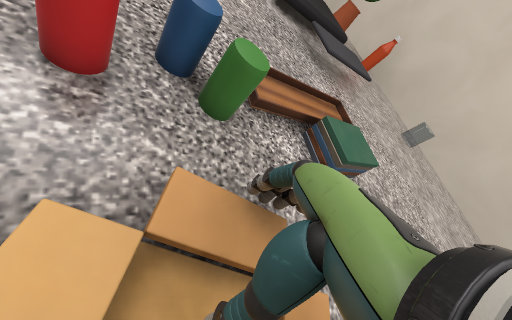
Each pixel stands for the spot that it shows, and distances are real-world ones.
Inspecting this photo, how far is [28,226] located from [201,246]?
100mm

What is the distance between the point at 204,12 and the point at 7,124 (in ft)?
0.625

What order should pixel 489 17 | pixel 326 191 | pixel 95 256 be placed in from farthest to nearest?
1. pixel 489 17
2. pixel 95 256
3. pixel 326 191

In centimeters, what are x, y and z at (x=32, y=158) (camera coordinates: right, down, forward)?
(-15.9, -0.1, 15.2)

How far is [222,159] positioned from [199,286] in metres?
0.134

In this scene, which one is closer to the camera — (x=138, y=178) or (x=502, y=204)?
(x=138, y=178)

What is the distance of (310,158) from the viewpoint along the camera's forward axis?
38.3cm

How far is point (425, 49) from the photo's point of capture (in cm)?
129.2

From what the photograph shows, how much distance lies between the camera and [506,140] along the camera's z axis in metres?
1.020

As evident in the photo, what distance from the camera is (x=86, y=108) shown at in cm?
19.1

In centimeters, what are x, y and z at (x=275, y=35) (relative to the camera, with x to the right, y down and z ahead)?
(5.3, -34.0, 58.3)

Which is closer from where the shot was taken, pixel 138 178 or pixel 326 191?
pixel 326 191

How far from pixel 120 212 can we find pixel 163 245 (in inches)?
1.69

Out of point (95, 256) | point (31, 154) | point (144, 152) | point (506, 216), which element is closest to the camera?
point (95, 256)

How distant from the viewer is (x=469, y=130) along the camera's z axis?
3.674 ft

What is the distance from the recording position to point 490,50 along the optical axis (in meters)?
1.082

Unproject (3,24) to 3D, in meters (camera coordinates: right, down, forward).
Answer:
(-0.216, -0.116, 0.183)

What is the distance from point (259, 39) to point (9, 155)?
48.7cm

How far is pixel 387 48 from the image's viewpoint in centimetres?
95.5

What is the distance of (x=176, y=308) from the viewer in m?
0.157

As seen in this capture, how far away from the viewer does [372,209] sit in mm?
89

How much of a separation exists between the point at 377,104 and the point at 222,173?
37.68 inches
